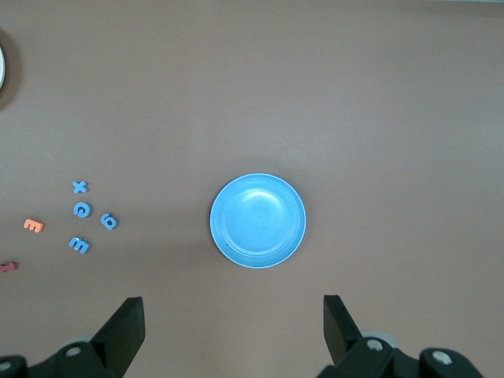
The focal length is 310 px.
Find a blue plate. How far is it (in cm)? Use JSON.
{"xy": [257, 216], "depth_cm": 64.8}
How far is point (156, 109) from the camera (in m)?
0.628
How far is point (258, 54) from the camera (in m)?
0.628
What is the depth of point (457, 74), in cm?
64.7
